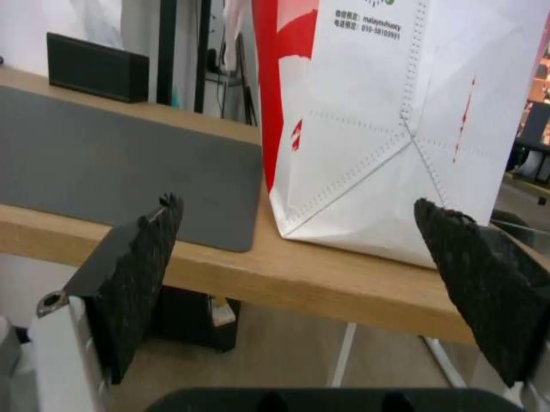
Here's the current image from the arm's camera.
Tell me how far into the scene pixel <243, 150> sits, measured from the camera. Use centimeters. Leave out the unit. Answer: 55.9
Which one is less deep in the scene, pixel <168, 142> or pixel <183, 278>? Answer: pixel <183, 278>
is pixel <279, 325> closer than 90 cm to the camera Answer: No.
camera to pixel <485, 49> distance pls
Use centimeters. Leave out the unit. Answer: 23.8
Estimate how far from the lens pixel <47, 310> is. Use centimeters. Leave out the unit. Answer: 6.7
Find the depth of pixel <311, 365>. Use centimeters. Leave out the unit. Answer: 127.8
